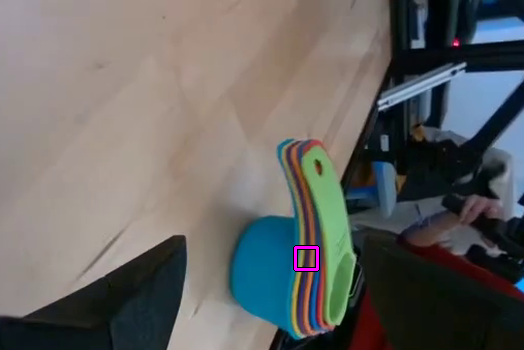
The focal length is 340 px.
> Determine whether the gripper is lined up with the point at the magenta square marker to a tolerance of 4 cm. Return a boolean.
False
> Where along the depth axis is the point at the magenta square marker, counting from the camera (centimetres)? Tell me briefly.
Roughly 21.5 cm.
